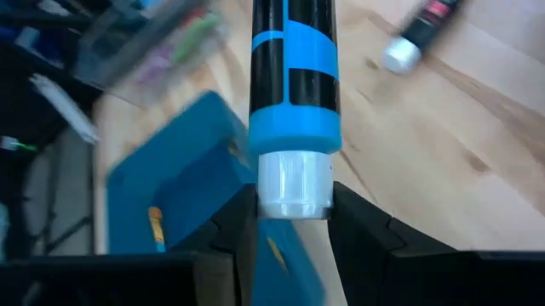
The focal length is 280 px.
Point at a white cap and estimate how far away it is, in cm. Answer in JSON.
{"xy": [295, 171], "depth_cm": 8.8}
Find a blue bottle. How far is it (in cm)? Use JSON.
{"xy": [295, 139], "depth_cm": 8.6}
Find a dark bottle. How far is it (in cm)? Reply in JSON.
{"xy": [404, 52], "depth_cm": 26.0}
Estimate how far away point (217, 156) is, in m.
0.360
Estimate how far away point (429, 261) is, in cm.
4.9
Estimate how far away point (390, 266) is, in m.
0.061
